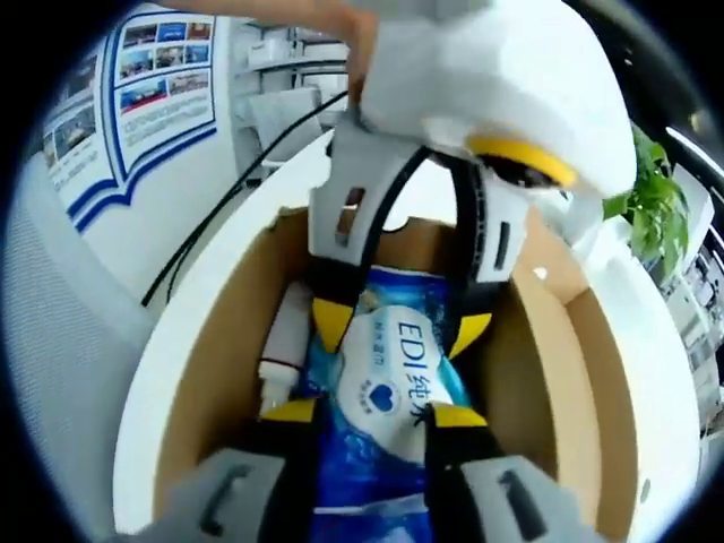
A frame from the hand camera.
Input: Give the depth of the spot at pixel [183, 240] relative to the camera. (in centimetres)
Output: 134.1 centimeters
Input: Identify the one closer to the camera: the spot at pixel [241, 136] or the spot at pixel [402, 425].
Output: the spot at pixel [402, 425]
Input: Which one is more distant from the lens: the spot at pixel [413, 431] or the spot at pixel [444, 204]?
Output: the spot at pixel [444, 204]
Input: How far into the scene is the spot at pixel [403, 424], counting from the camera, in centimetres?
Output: 12.2 centimeters
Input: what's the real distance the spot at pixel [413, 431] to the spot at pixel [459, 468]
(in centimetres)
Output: 7.2 centimeters
